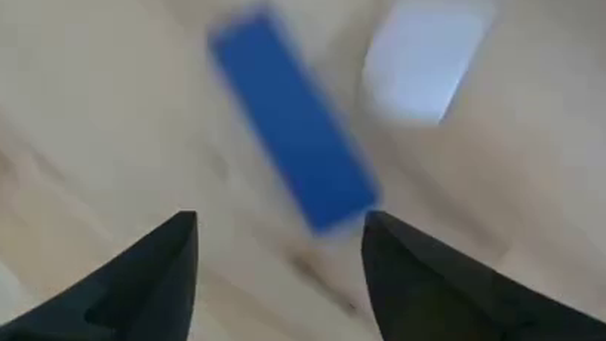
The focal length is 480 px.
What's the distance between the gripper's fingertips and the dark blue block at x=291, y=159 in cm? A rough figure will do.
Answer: 5 cm.
